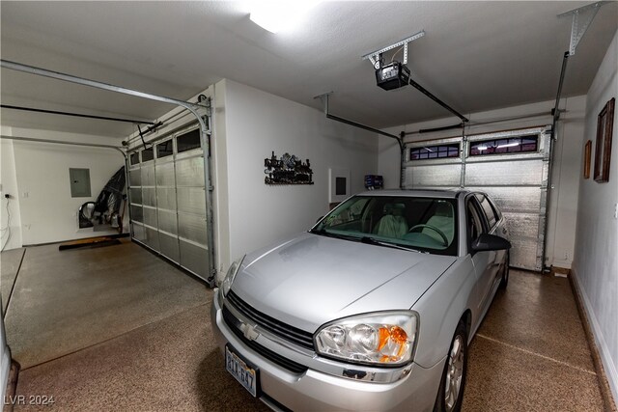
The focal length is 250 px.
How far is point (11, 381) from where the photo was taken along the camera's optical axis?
173cm

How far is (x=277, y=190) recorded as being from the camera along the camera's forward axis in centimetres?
375

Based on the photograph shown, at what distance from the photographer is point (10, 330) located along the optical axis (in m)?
2.39

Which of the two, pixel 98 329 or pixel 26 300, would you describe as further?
pixel 26 300

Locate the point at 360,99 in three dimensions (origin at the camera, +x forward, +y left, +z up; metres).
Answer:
(3.79, -0.78, 1.61)

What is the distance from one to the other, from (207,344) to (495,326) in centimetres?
269

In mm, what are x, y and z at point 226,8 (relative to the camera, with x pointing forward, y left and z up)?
(1826, 604, 1448)

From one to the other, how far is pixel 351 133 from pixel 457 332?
4316mm

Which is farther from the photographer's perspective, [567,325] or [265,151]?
[265,151]

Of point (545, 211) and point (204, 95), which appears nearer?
point (204, 95)

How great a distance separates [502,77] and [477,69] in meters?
0.50

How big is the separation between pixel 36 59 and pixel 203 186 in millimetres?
2011

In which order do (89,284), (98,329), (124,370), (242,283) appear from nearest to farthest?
(242,283), (124,370), (98,329), (89,284)

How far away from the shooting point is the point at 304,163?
4.14 metres

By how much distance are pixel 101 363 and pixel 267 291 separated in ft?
5.51

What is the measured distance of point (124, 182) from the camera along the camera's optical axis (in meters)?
6.92

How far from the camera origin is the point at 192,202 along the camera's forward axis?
12.3 ft

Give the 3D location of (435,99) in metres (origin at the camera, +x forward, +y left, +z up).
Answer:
(3.34, -1.70, 1.42)

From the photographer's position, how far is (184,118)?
379 cm

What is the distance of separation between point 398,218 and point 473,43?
176 cm

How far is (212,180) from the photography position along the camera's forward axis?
336cm

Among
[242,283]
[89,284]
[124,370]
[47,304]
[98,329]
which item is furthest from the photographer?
[89,284]

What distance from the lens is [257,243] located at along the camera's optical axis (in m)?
3.51
